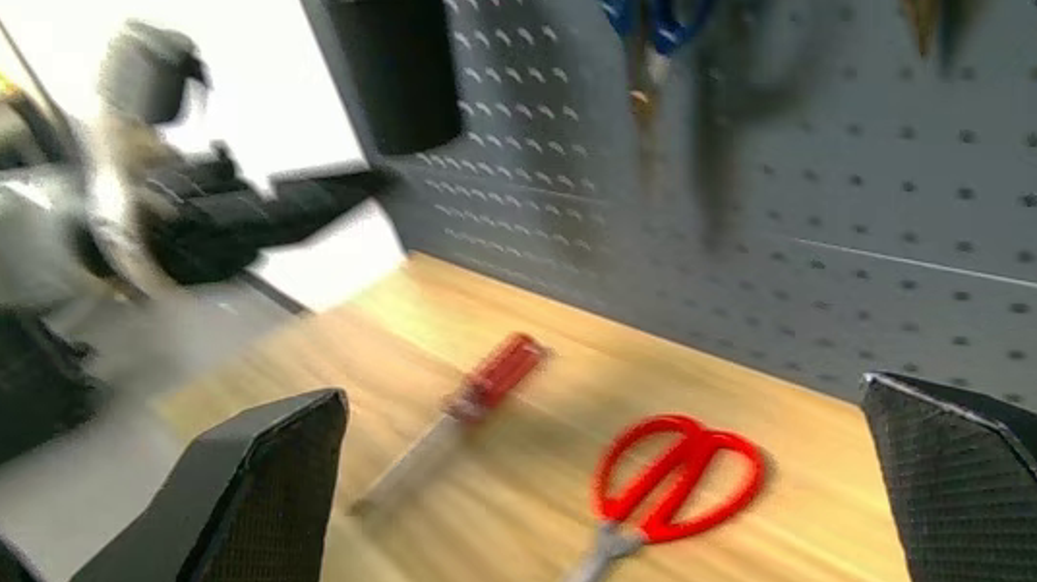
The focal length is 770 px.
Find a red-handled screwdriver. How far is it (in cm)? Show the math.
Pixel: (519, 356)
Edge pixels: (360, 512), (533, 340)
Apparent span = sqrt((533 - 360)^2 + (512 - 340)^2) = 244 px
Real span ≈ 16.8 cm
Depth = focal length * real span / apparent span = 770 * 16.8 / 244 = 53.0 cm
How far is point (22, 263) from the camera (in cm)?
38.6
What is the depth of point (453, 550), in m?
0.427
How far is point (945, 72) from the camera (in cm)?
28.5
